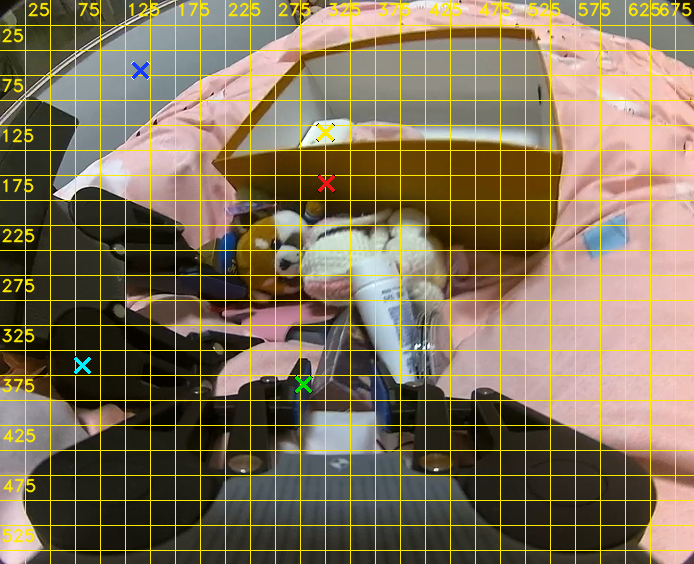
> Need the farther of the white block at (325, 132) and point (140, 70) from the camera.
Point (140, 70)
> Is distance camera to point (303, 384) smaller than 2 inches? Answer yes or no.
No
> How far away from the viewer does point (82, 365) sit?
3.9 inches
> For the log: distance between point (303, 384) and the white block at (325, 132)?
14.0 inches
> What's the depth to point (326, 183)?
10.1 inches
